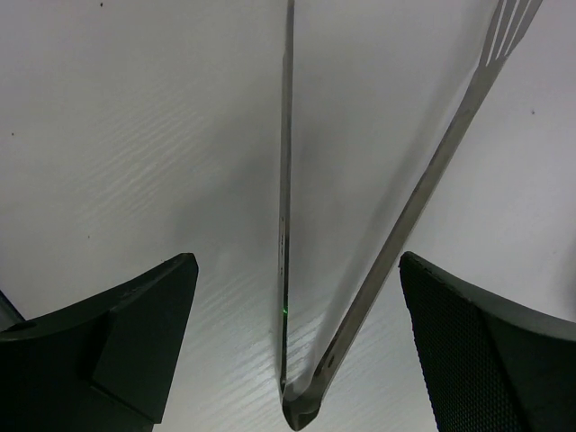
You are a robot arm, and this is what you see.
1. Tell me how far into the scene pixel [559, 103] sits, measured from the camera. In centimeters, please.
20.6
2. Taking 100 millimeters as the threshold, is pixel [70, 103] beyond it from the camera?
Yes.
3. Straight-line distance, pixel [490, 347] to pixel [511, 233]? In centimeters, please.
15.9
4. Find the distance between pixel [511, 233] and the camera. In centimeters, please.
21.0
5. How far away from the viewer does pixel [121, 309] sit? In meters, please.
0.090
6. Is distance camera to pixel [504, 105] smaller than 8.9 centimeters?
No.
